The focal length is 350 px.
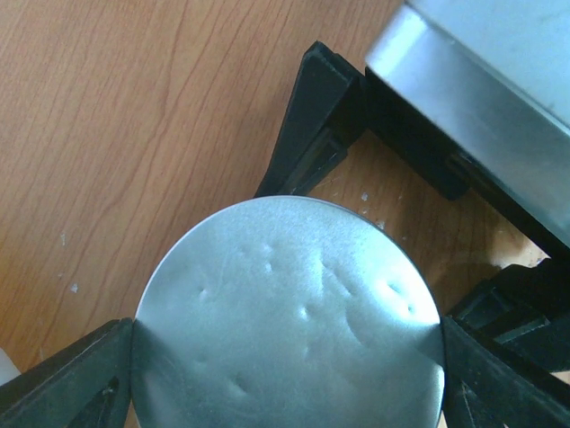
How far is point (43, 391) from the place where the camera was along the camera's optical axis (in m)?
0.06

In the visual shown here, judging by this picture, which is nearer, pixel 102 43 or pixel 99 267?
pixel 99 267

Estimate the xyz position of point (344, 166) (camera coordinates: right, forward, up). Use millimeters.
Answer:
(29, 170, 23)

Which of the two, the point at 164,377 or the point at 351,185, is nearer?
the point at 164,377

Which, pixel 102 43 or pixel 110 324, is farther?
pixel 102 43

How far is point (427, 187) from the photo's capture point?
0.17 metres

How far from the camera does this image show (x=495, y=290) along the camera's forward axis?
0.460 ft

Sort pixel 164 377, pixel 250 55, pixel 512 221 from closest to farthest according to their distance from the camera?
pixel 164 377 < pixel 512 221 < pixel 250 55

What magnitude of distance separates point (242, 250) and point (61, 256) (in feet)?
0.38

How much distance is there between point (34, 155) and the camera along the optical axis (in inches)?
6.88

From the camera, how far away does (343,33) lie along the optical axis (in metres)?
0.19

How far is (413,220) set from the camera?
16.4cm

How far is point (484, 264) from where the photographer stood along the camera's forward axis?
0.16m

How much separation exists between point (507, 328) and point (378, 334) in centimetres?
5.1

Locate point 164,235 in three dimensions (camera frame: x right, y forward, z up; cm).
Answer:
(-5.6, 16.5, -1.0)

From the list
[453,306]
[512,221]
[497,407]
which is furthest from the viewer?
[453,306]

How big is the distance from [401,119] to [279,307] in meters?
0.10

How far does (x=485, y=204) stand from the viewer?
0.541ft

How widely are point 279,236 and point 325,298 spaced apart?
0.02 m

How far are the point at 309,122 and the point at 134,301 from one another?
0.367 ft

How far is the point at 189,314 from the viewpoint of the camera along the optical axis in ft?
0.31

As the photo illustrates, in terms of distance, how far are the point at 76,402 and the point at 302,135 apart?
3.73 inches

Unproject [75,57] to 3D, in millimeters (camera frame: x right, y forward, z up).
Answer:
(-113, 186, 84)
